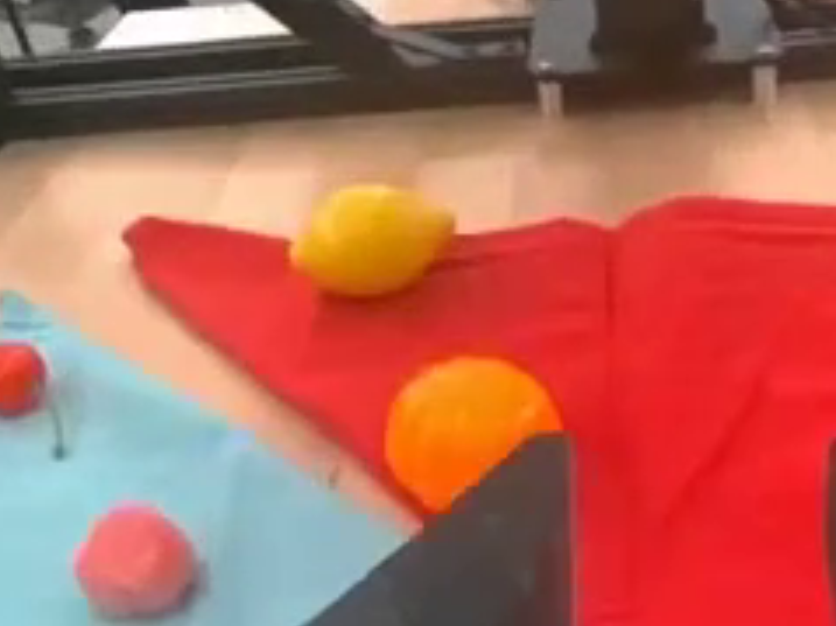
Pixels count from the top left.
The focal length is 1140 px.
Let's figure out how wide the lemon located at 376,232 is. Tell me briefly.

Close to 4.4 centimetres.

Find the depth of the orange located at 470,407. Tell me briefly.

That's 33.5 centimetres.

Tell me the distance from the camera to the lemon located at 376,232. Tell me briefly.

The depth is 42.3 centimetres.

